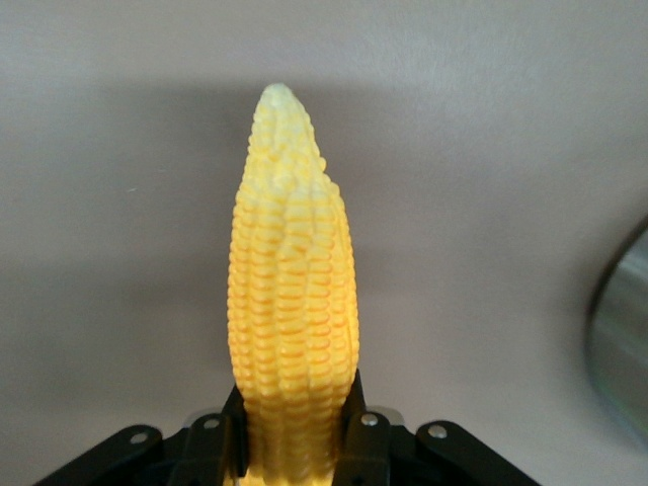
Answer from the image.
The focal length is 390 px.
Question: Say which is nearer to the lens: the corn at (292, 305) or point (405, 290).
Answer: Looks like the corn at (292, 305).

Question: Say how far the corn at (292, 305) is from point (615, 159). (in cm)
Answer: About 20.9 centimeters apart.

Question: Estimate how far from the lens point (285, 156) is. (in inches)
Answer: Close to 4.9 inches.

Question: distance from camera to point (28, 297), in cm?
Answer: Maybe 27.5 centimeters.

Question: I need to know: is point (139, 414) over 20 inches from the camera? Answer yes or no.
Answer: No.

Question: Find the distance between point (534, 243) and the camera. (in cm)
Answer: About 23.8 centimeters.

